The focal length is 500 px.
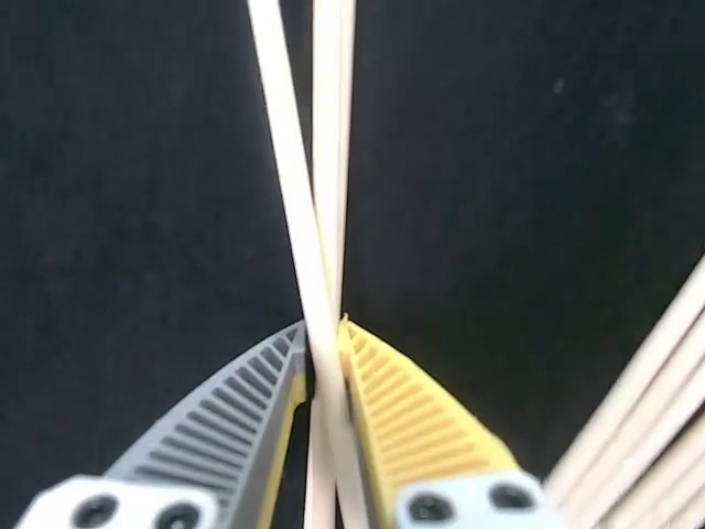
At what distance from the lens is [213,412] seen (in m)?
0.097

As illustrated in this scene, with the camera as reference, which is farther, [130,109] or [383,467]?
[130,109]

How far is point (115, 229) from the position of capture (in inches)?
5.40

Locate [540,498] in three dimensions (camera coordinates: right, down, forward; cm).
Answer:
(2.9, 3.5, 7.4)

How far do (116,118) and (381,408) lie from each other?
0.095 metres

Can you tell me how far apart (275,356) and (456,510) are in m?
0.054

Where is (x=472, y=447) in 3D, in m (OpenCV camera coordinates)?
(0.023, 0.033, 0.088)

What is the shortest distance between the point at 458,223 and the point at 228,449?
0.077 m

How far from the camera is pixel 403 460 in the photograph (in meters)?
0.086

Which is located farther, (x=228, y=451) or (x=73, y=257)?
(x=73, y=257)

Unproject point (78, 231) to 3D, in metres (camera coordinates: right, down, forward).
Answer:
(-0.072, -0.007, 0.137)

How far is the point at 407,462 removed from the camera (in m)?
0.086

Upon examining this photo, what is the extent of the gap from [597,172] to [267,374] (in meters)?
0.093

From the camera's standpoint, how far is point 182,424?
0.091 m

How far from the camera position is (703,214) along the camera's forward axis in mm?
127

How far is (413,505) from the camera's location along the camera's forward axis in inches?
2.90

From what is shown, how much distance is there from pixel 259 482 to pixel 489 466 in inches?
1.55

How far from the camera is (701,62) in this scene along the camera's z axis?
4.44 inches

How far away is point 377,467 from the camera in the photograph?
86 mm

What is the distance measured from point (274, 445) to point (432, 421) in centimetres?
3.1

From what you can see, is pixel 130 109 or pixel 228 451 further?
pixel 130 109
